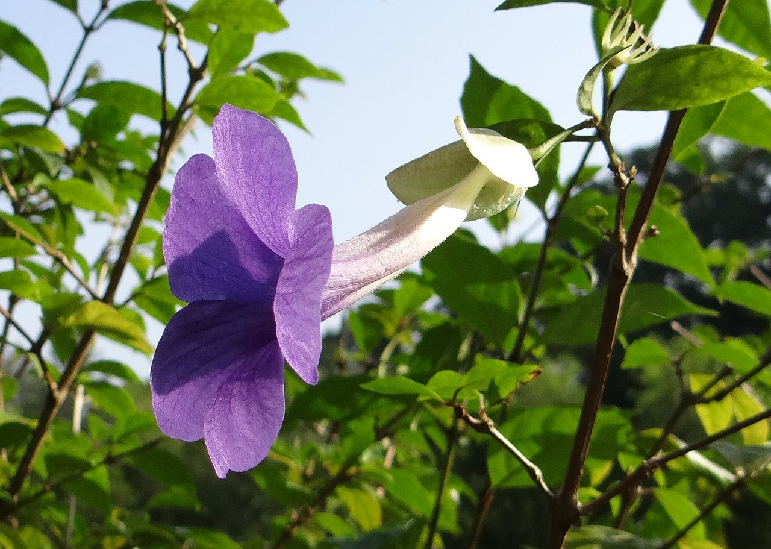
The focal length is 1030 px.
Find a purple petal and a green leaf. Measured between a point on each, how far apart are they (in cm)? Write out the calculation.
Purple petal: at (305, 289), depth ≈ 12.2 cm
Green leaf: at (631, 317), depth ≈ 20.6 cm
Gap across the image ≈ 6.0 cm
Depth gap = 20.6 - 12.2 = 8.4 cm
Straight-line distance = sqrt(gap across the image^2 + depth gap^2) = sqrt(6.0^2 + 8.4^2) = 10.3 cm
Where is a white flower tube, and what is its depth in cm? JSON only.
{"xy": [429, 210], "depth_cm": 14.8}
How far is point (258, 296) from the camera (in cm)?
14.6
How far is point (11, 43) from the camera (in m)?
0.284
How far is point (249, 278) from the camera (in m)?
0.145
